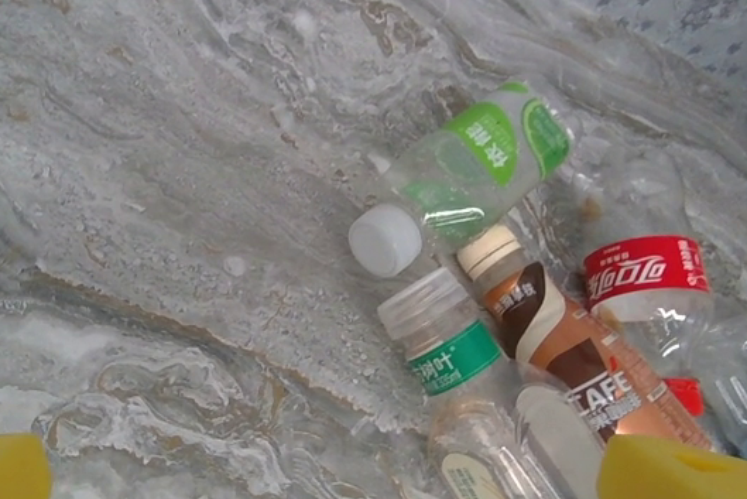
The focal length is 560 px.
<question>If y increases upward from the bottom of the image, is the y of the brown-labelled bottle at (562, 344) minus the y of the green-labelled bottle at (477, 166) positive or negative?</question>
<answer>Negative</answer>
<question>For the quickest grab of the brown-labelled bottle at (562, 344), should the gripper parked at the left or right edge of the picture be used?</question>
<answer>Right</answer>
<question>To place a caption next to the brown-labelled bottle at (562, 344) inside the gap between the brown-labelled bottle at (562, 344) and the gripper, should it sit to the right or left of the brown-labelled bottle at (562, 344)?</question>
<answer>Left</answer>
